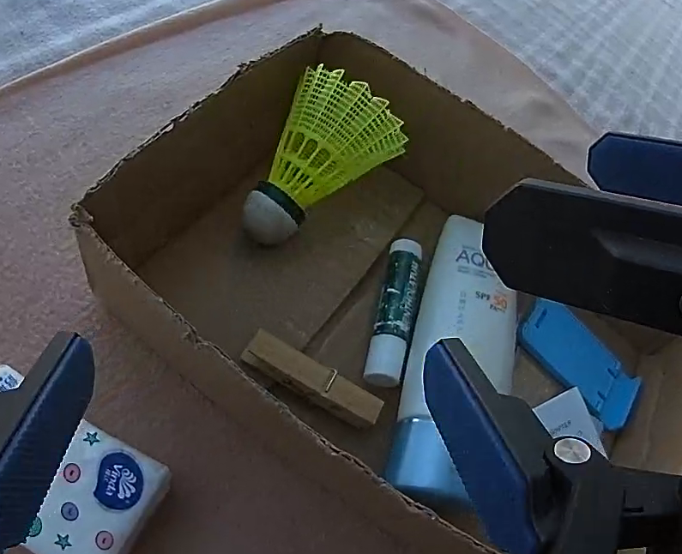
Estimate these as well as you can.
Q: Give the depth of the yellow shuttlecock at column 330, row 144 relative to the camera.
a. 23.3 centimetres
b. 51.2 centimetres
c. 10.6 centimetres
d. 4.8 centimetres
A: a
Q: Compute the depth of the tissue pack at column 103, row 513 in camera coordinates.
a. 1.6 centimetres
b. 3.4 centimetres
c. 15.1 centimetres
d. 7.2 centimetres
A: c
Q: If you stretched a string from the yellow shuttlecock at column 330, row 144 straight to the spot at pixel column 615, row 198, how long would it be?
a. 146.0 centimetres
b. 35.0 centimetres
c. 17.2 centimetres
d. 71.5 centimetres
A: c
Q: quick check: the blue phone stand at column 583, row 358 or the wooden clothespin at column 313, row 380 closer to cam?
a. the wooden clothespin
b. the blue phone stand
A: a
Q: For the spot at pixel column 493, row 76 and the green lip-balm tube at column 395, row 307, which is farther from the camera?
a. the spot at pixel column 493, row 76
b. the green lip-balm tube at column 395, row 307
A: a
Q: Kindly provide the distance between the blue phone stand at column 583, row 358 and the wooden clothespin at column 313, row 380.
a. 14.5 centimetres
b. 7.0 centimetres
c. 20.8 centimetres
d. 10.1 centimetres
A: a
